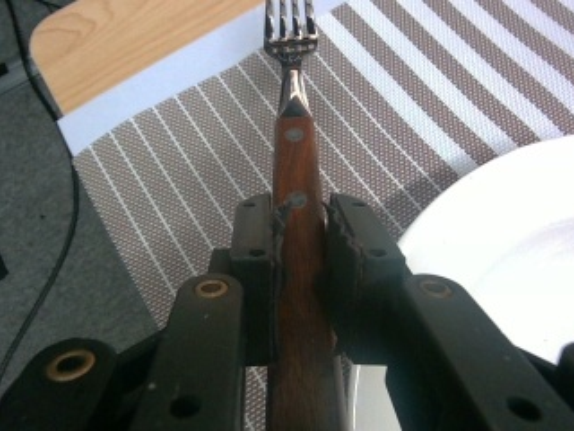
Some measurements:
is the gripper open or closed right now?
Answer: it's mostly closed, with its fingers on either side of a wooden handle.
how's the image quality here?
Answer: fairly bright, a bit soft and grainy
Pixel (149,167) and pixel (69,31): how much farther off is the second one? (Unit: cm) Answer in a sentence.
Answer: The additional distance from the camera to pixel (69,31), beyond pixel (149,167), is 5.4 cm.
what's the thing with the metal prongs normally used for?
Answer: picking up and eating food
